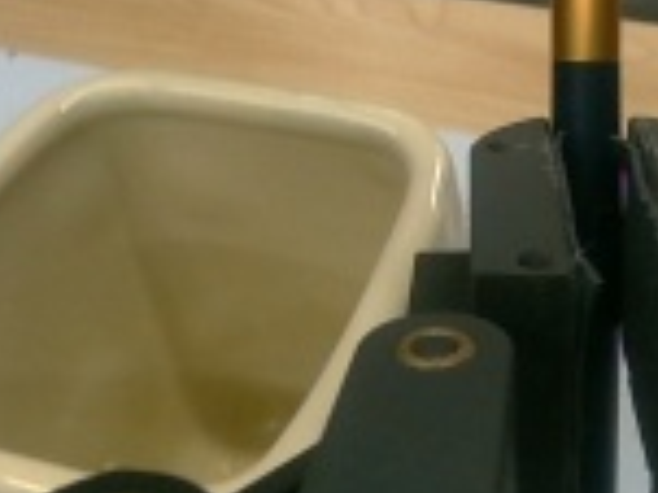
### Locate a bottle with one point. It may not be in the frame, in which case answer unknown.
unknown

### Depth order question: does the spot at pixel (193, 28) come after the cream square cup located at (124, 298) going away from the camera? It may not be in the frame, in which case answer unknown.
yep

